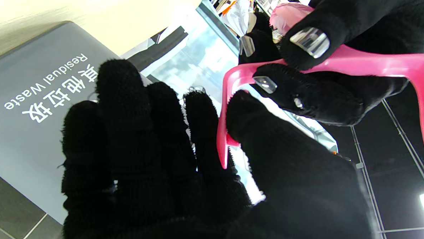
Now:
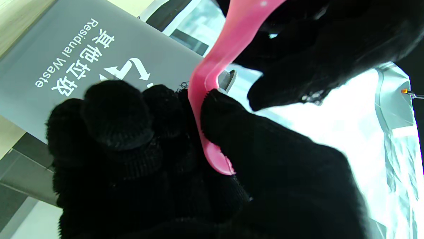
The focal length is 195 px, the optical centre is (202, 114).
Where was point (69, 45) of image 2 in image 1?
[53, 73]
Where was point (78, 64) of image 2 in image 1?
[58, 92]
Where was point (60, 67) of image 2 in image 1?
[38, 92]
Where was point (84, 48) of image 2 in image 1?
[68, 79]
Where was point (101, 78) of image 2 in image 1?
hidden
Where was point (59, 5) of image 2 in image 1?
[51, 36]
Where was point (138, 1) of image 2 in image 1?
[121, 45]
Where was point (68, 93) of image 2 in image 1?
[39, 119]
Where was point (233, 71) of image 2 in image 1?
hidden
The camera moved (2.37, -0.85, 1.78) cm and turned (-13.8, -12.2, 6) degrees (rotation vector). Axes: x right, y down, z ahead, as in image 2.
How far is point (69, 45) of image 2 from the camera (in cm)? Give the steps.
Match in image 1: (53, 73)
Lens distortion: small
Without the rotation = (53, 73) rotated by (13.8, 12.2, -6) degrees = (98, 43)
Parallax in x = 98 - 69 = 29 px
Pixels from centre = 98 - 202 = -104 px
Depth = (focal length × move right - pixels from centre × move ahead) / parallax = (195 × 2.37 - (-104) × 1.78) / 29 = (462.15 - (-185.12)) / 29 = 647.27 / 29 = 22.3 cm
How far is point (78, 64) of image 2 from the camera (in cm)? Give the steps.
Match in image 1: (58, 92)
Lens distortion: small
Without the rotation = (58, 92) rotated by (13.8, 12.2, -6) degrees = (106, 60)
Parallax in x = 106 - 78 = 28 px
Pixels from centre = 106 - 202 = -96 px
Depth = (focal length × move right - pixels from centre × move ahead) / parallax = (195 × 2.37 - (-96) × 1.78) / 28 = (462.15 - (-170.88)) / 28 = 633.03 / 28 = 22.6 cm
